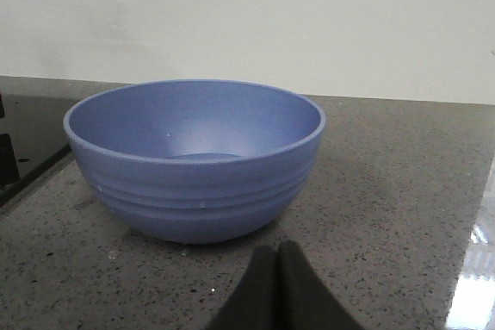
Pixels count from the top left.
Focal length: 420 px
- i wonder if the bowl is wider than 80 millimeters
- Yes
